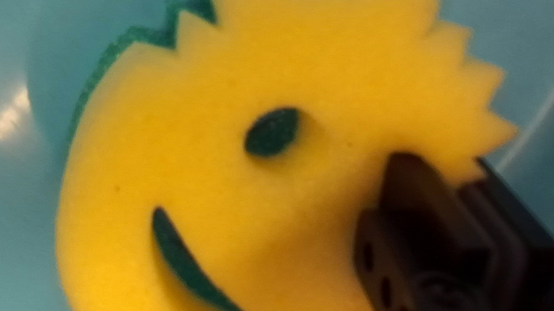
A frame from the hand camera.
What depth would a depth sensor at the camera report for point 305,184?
Roughly 15.1cm
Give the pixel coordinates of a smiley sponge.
281,228
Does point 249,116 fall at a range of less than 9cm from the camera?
Nope
